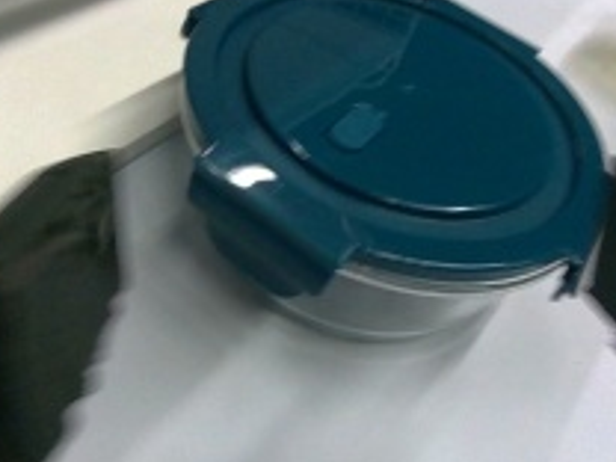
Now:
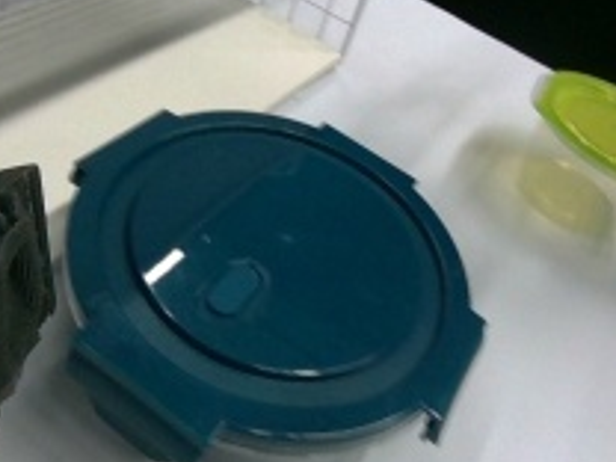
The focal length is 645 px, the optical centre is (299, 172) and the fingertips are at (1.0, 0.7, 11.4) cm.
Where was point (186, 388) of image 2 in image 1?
[311, 211]
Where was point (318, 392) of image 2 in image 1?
[447, 228]
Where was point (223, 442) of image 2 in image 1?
[351, 272]
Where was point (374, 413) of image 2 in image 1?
[509, 253]
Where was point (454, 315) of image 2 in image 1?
[588, 174]
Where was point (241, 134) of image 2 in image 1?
out of view
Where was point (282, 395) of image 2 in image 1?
[411, 226]
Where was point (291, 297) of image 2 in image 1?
[414, 140]
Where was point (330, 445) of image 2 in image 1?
[462, 280]
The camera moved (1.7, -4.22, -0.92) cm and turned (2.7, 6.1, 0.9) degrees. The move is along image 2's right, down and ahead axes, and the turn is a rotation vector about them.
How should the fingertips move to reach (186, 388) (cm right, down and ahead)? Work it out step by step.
Match in image 1: (311, 211)
Lens distortion: small
Corrected for the turn = (311, 211) rotated by (-2.7, -6.1, -0.9) degrees = (243, 242)
Shift in y = 242 - 388 = -146 px
Pixels from centre = 242 - 172 = 70 px
Depth = (focal length * move down - pixels from centre * move ahead) / shift = (645 * (-4.22) - 70 * (-0.92)) / (-146) = (-2721.9 - (-64.4)) / (-146) = -2657.5 / (-146) = 18.2 cm
Right of the camera = (x - centre x) * depth / focal length = (186 - 299) * 18.2 / 645 = -3.2 cm
Down from the camera = (y - centre y) * depth / focal length = (388 - 172) * 18.2 / 645 = 6.1 cm
Offset = (right, down, depth) - fingertips = (-3.2, 6.1, 18.2) - (1.0, 0.7, 11.4) = (-4.2, 5.4, 6.8) cm
Between the fingers? no
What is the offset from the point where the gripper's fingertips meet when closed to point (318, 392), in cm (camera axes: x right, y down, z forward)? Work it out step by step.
Match in image 1: (447, 228)
Lens distortion: small
Corrected for the turn = (447, 228) rotated by (-2.7, -6.1, -0.9) degrees = (378, 256)
Shift in y = 256 - 392 = -136 px
Pixels from centre = 256 - 172 = 84 px
Depth = (focal length * move down - pixels from centre * move ahead) / shift = (645 * (-4.22) - 84 * (-0.92)) / (-136) = (-2721.9 - (-77.28)) / (-136) = -2644.62 / (-136) = 19.4 cm
Right of the camera = (x - centre x) * depth / focal length = (318 - 299) * 19.4 / 645 = 0.6 cm
Down from the camera = (y - centre y) * depth / focal length = (392 - 172) * 19.4 / 645 = 6.6 cm
Offset = (right, down, depth) - fingertips = (0.6, 6.6, 19.4) - (1.0, 0.7, 11.4) = (-0.4, 5.9, 8.0) cm
Between the fingers? no
